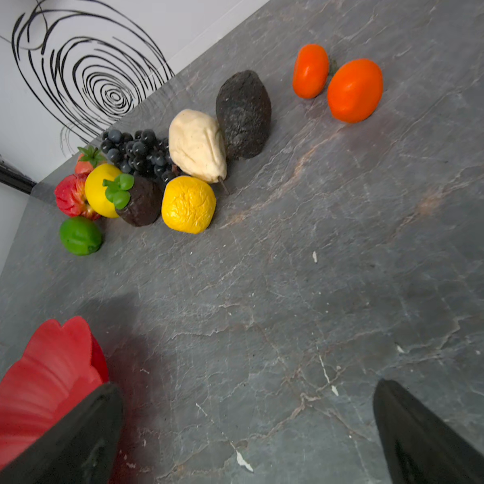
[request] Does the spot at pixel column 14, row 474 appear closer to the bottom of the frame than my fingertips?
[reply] yes
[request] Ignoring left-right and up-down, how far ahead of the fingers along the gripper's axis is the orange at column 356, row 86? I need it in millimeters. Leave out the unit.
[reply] 175
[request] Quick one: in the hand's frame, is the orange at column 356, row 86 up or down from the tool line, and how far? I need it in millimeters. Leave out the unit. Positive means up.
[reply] 93
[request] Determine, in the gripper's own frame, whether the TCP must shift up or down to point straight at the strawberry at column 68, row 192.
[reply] down
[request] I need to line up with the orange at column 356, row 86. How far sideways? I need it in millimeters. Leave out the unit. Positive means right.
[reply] 88
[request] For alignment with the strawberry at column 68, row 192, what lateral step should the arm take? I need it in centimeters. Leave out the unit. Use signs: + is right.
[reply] -26.7
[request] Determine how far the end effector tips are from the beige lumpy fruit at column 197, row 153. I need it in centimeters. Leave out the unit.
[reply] 23.9
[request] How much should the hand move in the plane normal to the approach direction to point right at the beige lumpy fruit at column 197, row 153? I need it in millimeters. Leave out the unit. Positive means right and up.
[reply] (-48, 35)
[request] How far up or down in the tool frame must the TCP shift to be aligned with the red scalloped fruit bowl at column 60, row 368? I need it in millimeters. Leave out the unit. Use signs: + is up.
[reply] -177
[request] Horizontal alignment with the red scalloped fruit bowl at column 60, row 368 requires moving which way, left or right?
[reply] left
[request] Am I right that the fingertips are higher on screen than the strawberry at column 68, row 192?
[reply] no
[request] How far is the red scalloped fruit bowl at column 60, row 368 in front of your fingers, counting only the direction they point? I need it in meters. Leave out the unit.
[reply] 0.157
